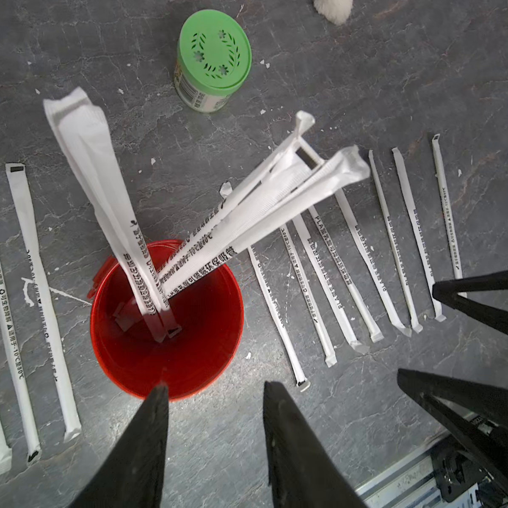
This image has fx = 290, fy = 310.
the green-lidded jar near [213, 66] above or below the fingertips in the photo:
above
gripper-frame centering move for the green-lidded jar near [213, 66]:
left: 0.3 cm and up: 10.5 cm
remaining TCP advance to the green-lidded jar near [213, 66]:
23.2 cm
